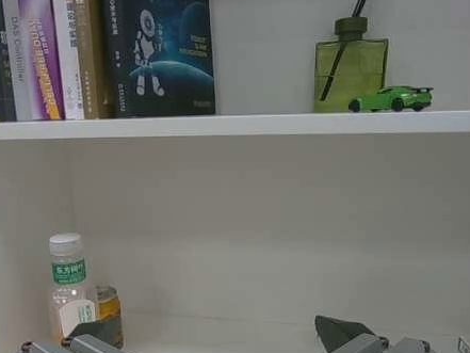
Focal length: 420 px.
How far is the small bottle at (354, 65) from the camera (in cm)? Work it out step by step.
Physical size: about 8.9 cm
Edge pixels: (315, 64), (385, 66)
Size in pixels = sqrt((385 - 315)^2 + (66 - 64)^2) = 70 px
Depth = focal length * physical size / size in pixels = 420 * 8.9 / 70 = 53.4 cm
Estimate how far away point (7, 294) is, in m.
0.56
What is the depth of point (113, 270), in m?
0.75
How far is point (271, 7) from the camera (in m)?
0.58
